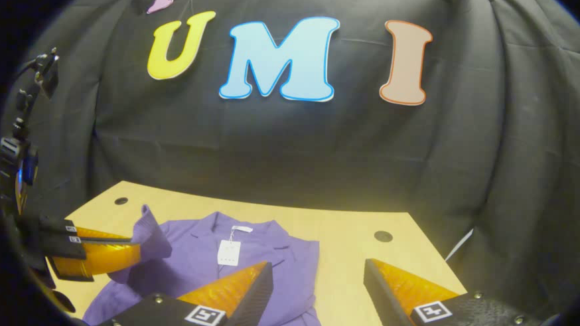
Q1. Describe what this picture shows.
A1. Robot grippers with orange fingers are around a purple collared garment on a light wooden table, with colorful letters on a black curtain behind it.

Q2. Guess how far the table near (354, 295) is from the lens.
A2. 30.4 cm

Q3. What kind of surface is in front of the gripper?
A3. A light wooden tabletop

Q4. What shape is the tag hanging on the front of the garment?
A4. Rectangular

Q5. Nearer to camera: the purple jacket near (281, 281), or the spot at (300, 242)?
A5. the purple jacket near (281, 281)

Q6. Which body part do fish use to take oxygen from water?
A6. Fish use their gills to take oxygen from water.

